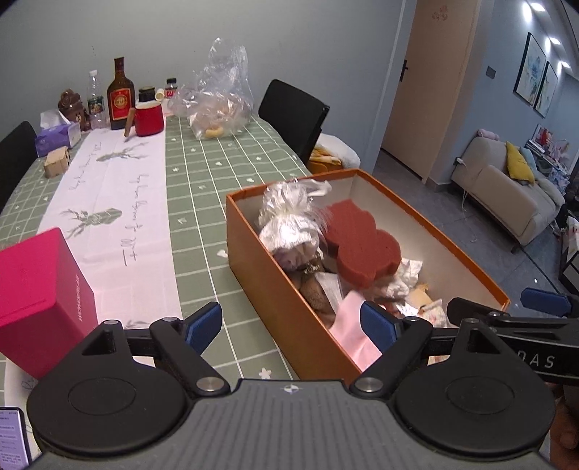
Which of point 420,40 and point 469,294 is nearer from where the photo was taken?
point 469,294

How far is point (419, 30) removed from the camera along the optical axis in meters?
1.801

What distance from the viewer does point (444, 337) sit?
86 mm

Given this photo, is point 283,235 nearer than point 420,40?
Yes

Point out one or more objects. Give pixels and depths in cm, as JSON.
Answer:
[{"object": "orange box", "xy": [290, 289], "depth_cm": 21.8}]

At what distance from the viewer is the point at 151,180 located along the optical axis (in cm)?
50.2

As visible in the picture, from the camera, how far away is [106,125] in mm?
730

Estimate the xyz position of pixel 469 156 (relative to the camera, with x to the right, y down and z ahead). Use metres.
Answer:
(1.711, -0.817, 2.094)

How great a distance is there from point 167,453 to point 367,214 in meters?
0.333

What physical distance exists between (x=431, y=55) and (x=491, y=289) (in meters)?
2.607

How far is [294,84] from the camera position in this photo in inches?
41.88

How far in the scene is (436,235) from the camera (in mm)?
314

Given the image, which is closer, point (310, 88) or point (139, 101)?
point (139, 101)

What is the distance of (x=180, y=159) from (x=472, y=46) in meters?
2.422

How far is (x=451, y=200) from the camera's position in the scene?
90.53 inches

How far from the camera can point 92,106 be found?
65.6 centimetres

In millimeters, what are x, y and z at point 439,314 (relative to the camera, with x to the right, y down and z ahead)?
(150, 73, 237)

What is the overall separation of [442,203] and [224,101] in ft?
7.319
